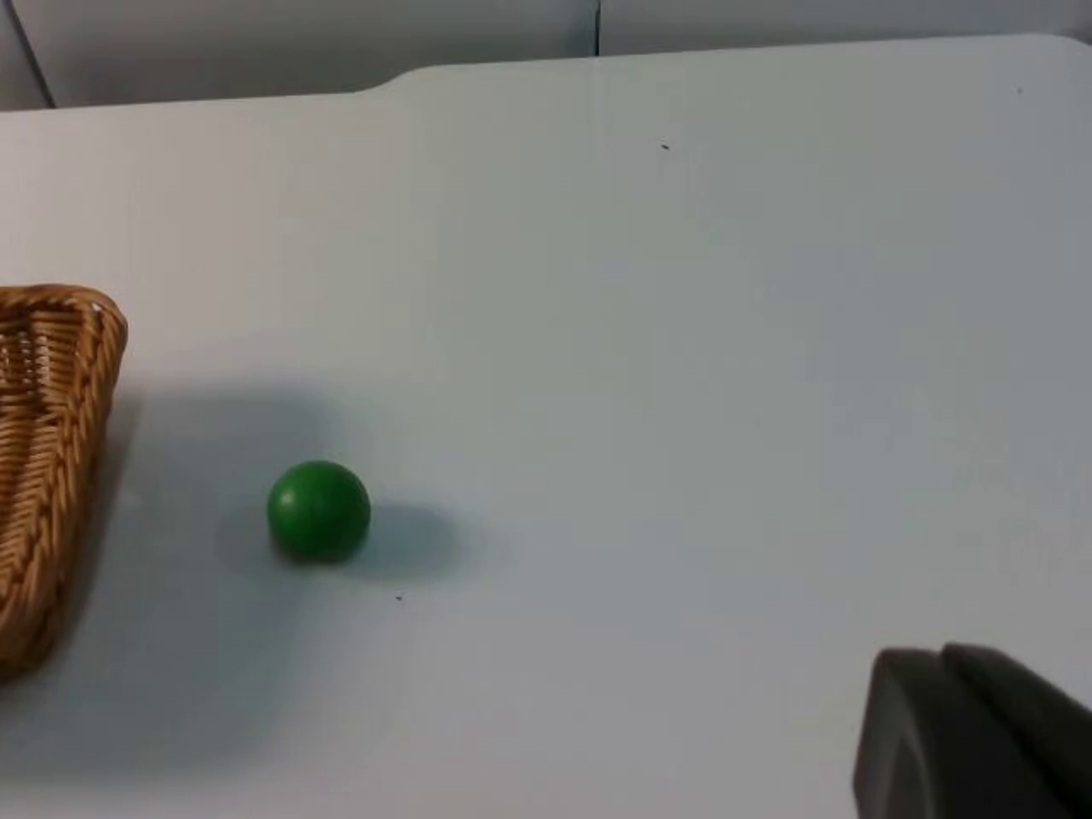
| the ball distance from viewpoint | 443 mm |
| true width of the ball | 44 mm |
